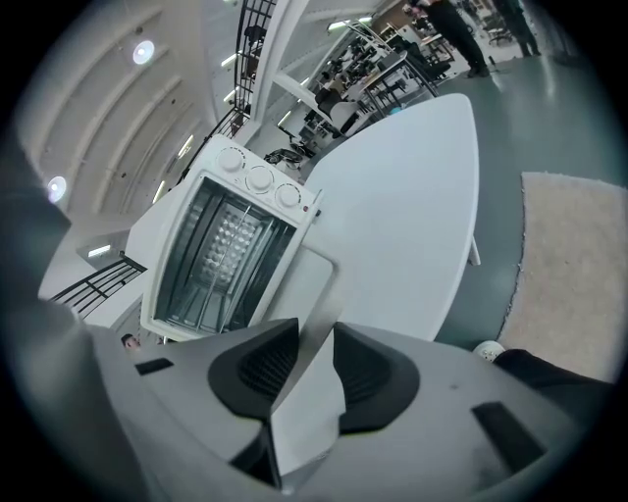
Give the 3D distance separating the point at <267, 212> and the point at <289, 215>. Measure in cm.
Roughly 4.6 centimetres.
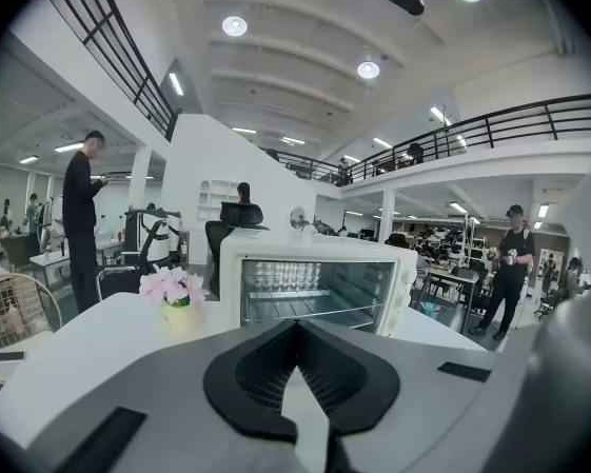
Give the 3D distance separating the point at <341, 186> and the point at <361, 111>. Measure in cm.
Roughly 338.2 centimetres.
